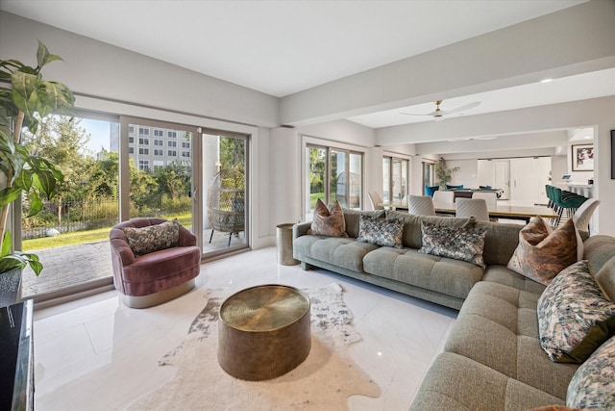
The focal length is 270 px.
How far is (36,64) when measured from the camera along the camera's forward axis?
2.62 meters

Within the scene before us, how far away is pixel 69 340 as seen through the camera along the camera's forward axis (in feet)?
7.20

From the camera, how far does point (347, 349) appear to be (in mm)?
2020

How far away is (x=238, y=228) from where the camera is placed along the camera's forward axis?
15.6 ft

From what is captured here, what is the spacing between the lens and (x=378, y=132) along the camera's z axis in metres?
7.76

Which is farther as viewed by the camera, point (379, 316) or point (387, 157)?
point (387, 157)

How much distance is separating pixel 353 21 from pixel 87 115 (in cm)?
307

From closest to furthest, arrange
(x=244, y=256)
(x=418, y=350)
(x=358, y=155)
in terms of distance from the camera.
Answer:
(x=418, y=350) → (x=244, y=256) → (x=358, y=155)

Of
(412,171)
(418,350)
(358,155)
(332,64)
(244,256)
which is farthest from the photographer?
(412,171)

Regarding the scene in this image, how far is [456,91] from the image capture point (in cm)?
314

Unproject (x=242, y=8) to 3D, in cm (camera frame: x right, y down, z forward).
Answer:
(-59, -178, 241)

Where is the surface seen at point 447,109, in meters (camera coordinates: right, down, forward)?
(2.95, -2.03, 5.62)

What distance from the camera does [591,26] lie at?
2348 mm

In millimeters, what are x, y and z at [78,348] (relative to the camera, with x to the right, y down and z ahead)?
(-1791, 1119, 2080)

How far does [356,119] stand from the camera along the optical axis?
668cm

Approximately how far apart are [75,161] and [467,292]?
4.23m

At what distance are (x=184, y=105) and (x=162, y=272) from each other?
2.28 m

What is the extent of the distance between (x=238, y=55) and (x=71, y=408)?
356 cm

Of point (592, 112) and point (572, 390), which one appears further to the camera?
point (592, 112)

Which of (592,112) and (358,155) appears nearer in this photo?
(592,112)

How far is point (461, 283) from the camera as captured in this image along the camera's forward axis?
7.60 ft

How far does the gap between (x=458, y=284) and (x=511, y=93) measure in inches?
165

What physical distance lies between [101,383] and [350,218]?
10.2ft
